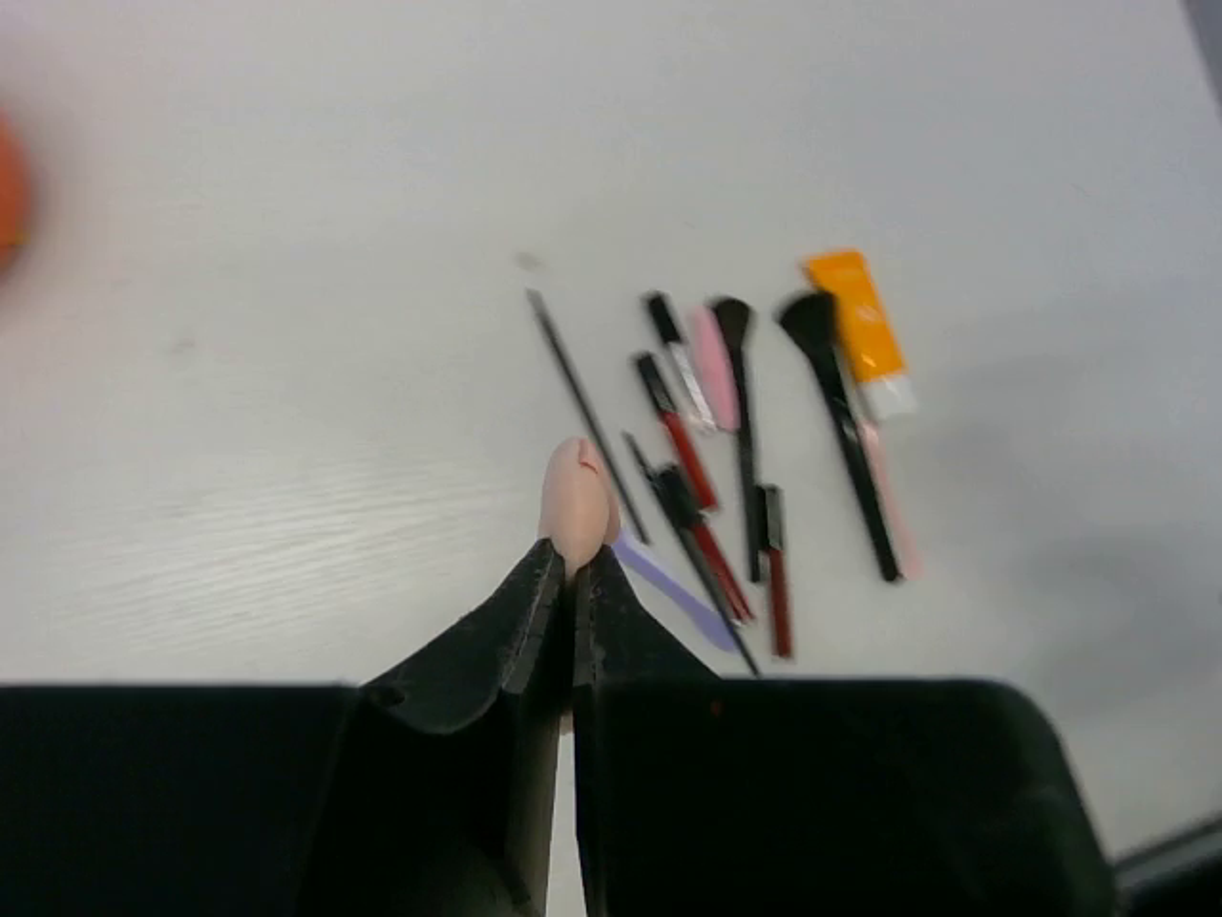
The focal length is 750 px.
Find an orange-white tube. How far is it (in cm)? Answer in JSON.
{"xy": [837, 272], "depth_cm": 48.6}
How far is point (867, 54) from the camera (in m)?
0.540
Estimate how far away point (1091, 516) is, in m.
0.517
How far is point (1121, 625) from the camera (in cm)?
50.7
